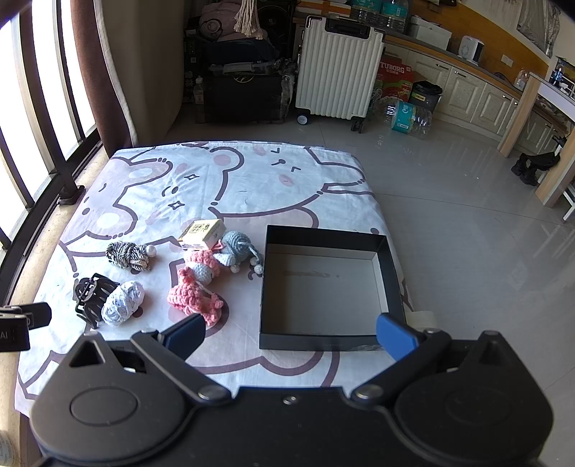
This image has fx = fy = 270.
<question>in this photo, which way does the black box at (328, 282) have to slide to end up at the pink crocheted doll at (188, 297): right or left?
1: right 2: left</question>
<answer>2</answer>
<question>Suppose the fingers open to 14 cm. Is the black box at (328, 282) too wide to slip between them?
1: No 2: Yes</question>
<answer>2</answer>
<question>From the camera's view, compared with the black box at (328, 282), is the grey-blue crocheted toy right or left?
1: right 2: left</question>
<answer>2</answer>
